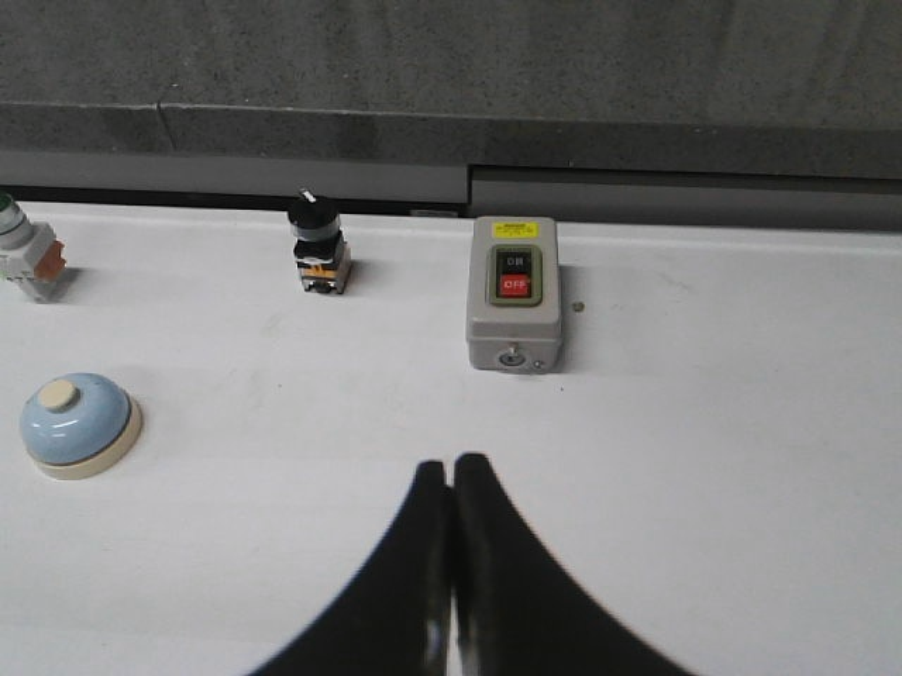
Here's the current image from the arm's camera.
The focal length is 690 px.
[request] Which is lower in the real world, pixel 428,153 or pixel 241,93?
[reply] pixel 428,153
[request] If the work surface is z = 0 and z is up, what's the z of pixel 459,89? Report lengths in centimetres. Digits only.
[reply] 9.6
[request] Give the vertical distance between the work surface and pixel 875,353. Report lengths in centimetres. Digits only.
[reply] 0.0
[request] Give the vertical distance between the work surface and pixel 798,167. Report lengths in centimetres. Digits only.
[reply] 6.6
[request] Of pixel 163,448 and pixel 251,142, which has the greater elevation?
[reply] pixel 251,142
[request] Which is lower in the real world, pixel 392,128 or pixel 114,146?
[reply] pixel 114,146
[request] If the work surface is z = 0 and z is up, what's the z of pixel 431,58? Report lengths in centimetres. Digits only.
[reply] 9.5
